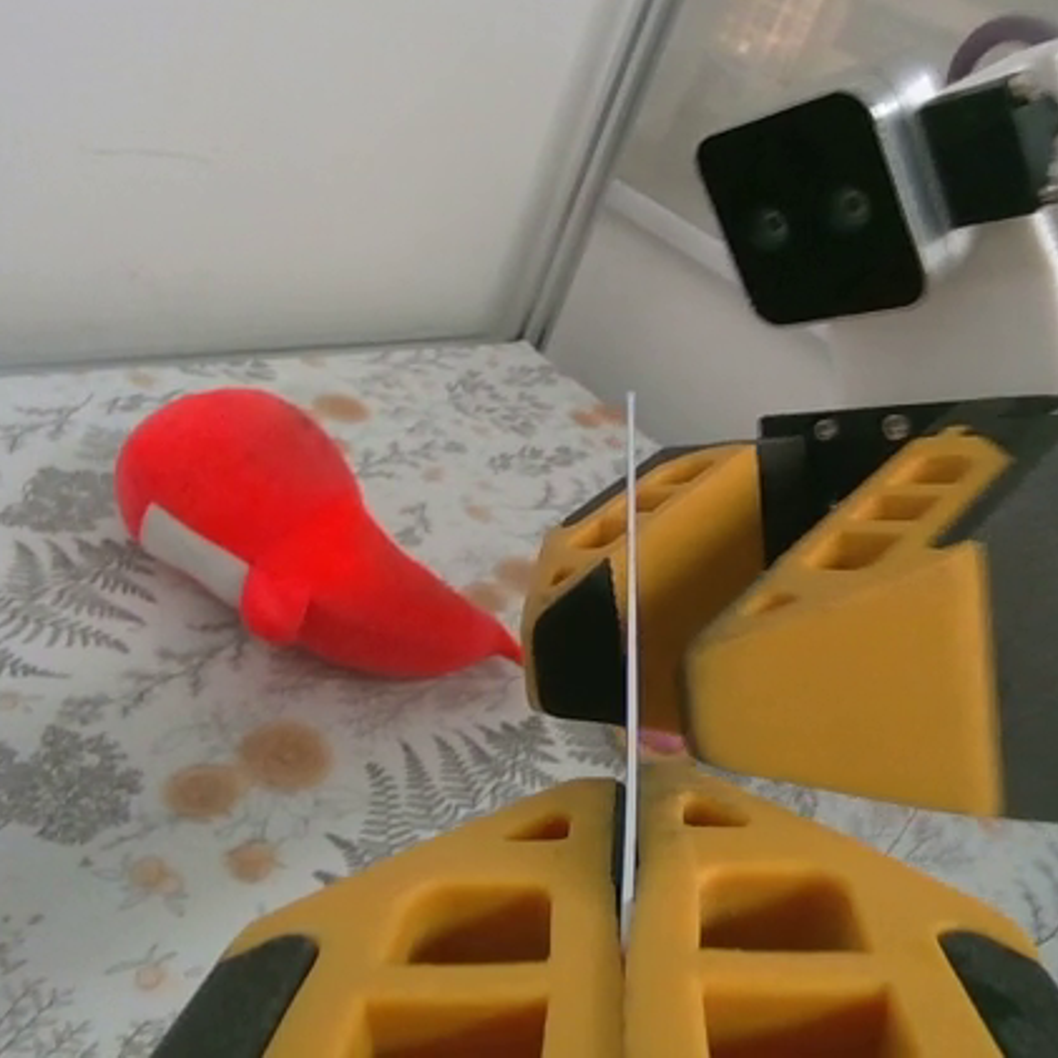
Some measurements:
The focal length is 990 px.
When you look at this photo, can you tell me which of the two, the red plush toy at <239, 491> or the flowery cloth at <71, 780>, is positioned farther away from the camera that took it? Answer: Farther: the red plush toy
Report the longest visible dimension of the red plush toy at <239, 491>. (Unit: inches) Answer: It's about 7.2 in long.
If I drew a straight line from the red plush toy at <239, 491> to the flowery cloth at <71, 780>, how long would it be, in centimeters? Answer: Approximately 14.1 cm.
